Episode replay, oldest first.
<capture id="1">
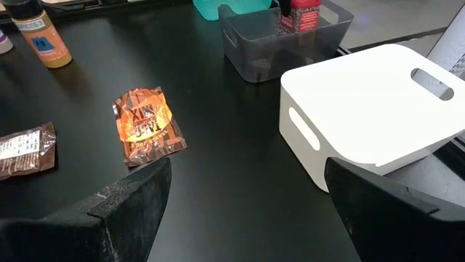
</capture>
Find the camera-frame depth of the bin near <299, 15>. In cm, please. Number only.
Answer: 37.4
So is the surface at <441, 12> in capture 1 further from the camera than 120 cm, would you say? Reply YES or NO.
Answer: YES.
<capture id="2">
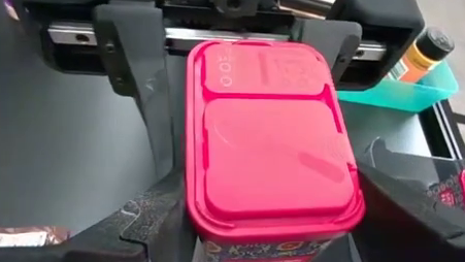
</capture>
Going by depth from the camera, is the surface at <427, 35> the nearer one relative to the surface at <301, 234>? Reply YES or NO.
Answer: NO.
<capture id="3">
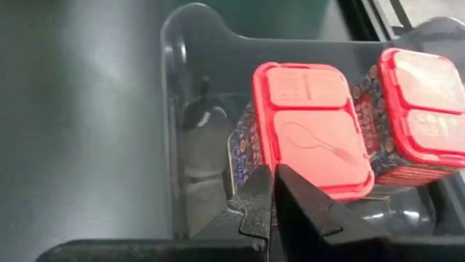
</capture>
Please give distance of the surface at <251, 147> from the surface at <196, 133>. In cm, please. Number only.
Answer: 7.9
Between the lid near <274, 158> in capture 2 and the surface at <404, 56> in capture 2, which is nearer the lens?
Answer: lid near <274, 158> in capture 2
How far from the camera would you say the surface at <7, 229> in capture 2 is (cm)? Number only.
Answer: 29.9
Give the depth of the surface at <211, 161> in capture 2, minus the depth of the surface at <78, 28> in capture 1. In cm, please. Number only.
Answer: -44.2
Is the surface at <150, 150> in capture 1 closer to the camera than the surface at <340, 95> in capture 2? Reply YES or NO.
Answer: YES.
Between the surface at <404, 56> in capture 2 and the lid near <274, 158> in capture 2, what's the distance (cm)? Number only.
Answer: 46.5
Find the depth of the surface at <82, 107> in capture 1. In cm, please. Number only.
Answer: 36.3
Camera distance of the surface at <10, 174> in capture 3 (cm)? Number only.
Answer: 18.1
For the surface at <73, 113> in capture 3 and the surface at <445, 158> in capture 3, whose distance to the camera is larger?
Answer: surface at <73, 113> in capture 3
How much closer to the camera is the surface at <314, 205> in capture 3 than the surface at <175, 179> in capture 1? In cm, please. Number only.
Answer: 21.0
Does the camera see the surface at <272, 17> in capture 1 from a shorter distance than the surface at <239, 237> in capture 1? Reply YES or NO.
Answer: NO.
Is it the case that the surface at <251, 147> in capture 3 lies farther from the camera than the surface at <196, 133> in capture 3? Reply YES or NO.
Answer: NO.
